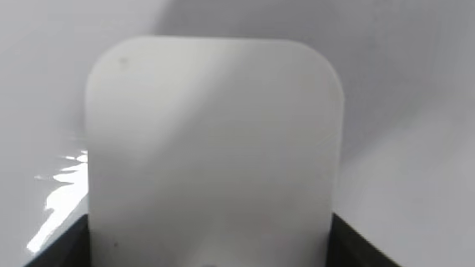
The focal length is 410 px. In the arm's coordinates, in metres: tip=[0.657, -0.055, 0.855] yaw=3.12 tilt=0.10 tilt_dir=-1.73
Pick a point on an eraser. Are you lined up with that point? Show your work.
Eraser: pixel (212, 176)
Where the gripper would land: (205, 238)
Error right in the image ≈ 0.001 m
Error up in the image ≈ 0.026 m
Image right, in the arm's axes = (cos(yaw), sin(yaw)) = (cos(3.12), sin(3.12)) = (-1.000, 0.022)
Image up, in the arm's axes = (-sin(yaw), cos(yaw)) = (-0.022, -1.000)
Move = error right × image right + error up × image up = 0.001 × (-1.000, 0.022) + 0.026 × (-0.022, -1.000) = (-0.002, -0.026) m
New position = tip + move = (0.657, -0.055) + (-0.002, -0.026) = (0.655, -0.081) m
Distance to move = √((-0.002)² + (-0.026)²) = 0.026 m
Lined up (within 0.02 m)? 0.026 ≥ 0.02, so no
